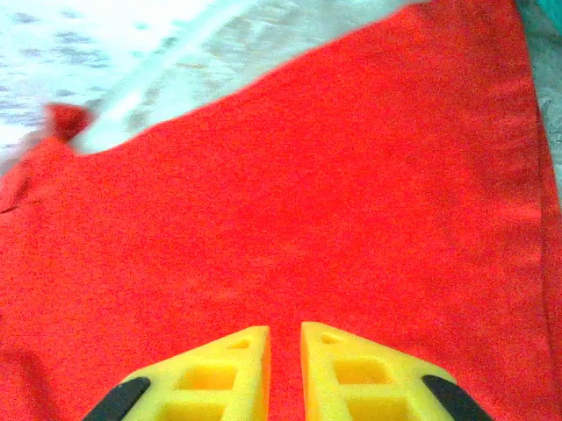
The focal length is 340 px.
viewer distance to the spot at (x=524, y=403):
0.16 m
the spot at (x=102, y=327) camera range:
0.30 m
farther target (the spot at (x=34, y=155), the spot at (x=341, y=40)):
the spot at (x=34, y=155)
